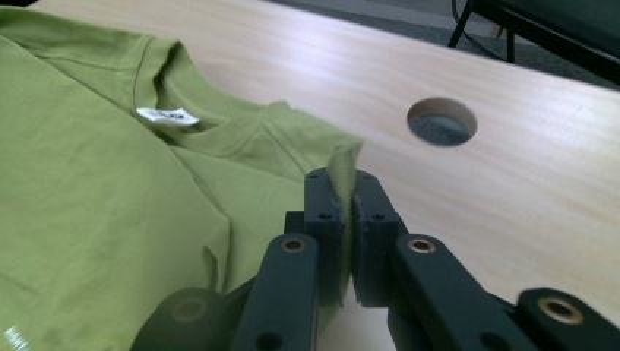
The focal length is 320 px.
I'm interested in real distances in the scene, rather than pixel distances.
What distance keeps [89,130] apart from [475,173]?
25.8 centimetres

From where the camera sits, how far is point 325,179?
10.7 cm

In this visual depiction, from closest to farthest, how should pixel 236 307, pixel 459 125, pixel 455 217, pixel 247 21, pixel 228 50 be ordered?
pixel 236 307, pixel 455 217, pixel 459 125, pixel 228 50, pixel 247 21

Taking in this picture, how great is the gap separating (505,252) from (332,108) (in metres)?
0.15

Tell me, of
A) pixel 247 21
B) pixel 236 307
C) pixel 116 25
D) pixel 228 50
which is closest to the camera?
pixel 236 307

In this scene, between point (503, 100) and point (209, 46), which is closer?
point (503, 100)

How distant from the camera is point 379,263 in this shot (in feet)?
0.26

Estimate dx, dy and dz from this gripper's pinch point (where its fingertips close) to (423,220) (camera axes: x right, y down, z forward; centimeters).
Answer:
(6.0, 1.8, 8.0)

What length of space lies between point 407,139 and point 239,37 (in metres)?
0.21

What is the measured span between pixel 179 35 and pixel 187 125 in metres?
0.17

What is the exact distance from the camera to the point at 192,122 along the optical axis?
22.2 cm

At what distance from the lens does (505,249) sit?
0.18 metres

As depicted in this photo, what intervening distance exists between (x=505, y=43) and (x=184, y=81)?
133.8 cm

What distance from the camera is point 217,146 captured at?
212mm

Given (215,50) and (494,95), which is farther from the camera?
(215,50)

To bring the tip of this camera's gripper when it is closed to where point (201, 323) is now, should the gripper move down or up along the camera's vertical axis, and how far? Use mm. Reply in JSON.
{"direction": "down", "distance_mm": 17}

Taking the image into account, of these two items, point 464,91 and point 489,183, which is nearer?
point 489,183

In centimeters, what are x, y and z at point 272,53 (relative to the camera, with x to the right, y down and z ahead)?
(-3.4, -11.7, 30.2)

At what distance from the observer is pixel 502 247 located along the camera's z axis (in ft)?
0.58

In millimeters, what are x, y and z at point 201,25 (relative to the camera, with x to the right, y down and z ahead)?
(-118, -165, 345)

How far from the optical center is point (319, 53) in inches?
11.58

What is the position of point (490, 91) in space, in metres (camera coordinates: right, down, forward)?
(0.140, -0.065, 0.243)

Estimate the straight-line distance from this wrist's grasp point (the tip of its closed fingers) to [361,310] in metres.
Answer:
0.09

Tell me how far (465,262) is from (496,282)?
17mm

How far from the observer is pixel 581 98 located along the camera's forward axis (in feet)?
0.75

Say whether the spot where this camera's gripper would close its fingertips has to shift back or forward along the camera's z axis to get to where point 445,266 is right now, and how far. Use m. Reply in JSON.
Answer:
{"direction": "back", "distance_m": 0.048}

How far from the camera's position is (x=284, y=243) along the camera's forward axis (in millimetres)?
73
